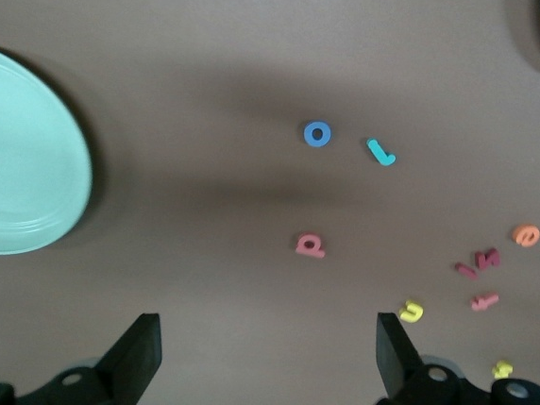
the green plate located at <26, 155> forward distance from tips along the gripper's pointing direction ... 18 centimetres
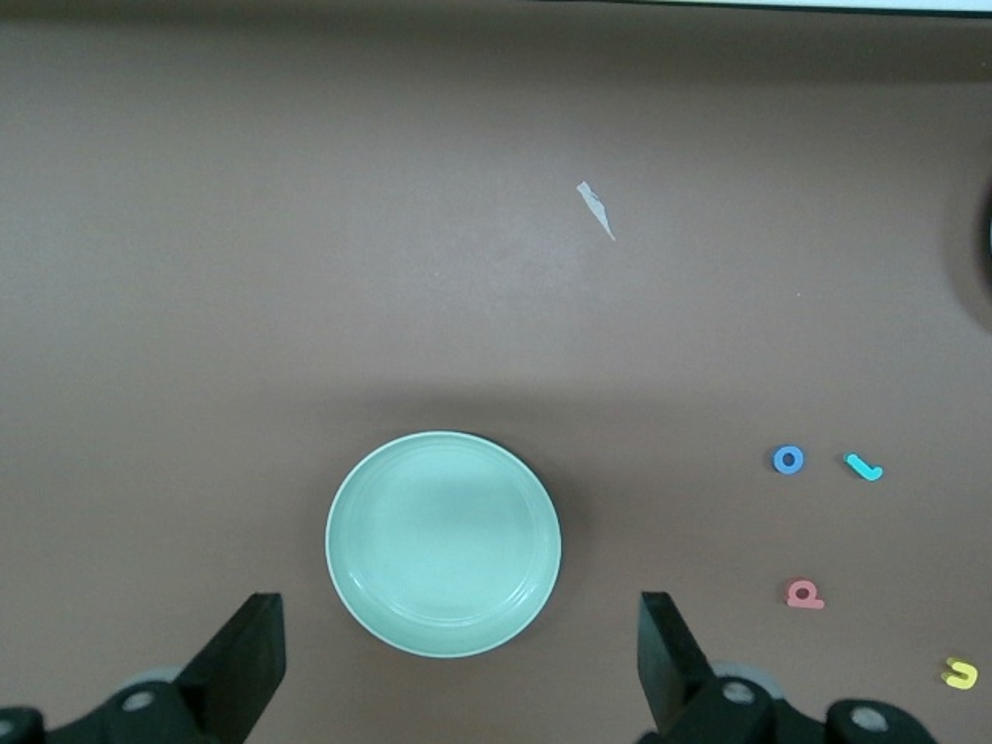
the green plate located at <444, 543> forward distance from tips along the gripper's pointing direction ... 35 centimetres
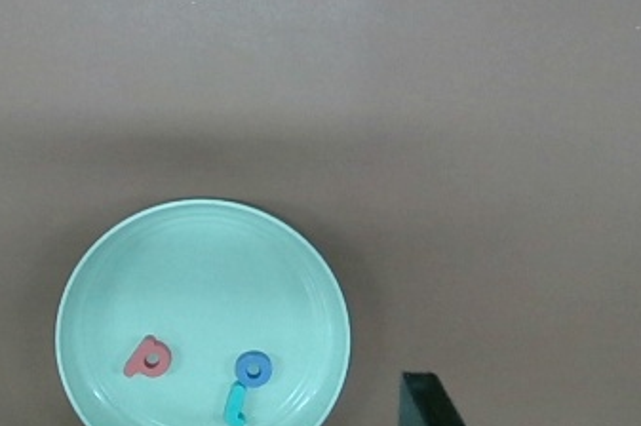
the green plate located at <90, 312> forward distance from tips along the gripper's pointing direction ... 33 centimetres
